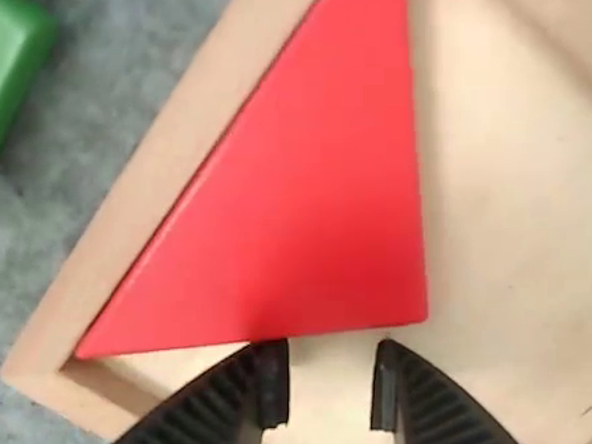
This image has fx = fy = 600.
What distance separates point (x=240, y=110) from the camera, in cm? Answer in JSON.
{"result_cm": 11.6}
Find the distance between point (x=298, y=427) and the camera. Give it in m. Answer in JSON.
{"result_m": 0.150}
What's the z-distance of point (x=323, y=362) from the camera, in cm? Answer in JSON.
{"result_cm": 14.3}
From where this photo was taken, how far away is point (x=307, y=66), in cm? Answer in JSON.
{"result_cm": 11.0}
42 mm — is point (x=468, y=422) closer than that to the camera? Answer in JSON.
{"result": false}
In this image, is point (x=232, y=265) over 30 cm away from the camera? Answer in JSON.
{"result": false}
